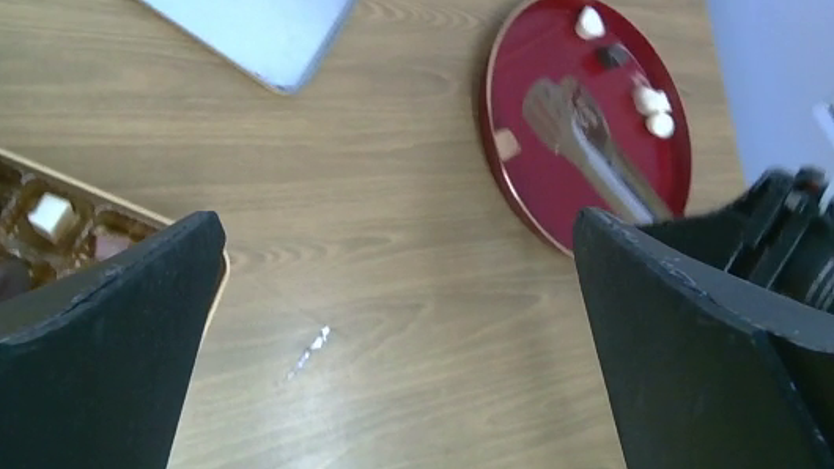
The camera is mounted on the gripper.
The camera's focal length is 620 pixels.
Q1. Depth of the chocolate @ x=7, y=277 from the viewer?
A1. Approx. 35.9 centimeters

Q2. Depth of the white sweet @ x=52, y=217 from the viewer?
A2. Approx. 36.7 centimeters

Q3. Looking at the picture, what's the actual width of the white sweet @ x=52, y=217?
A3. Approx. 2.3 centimeters

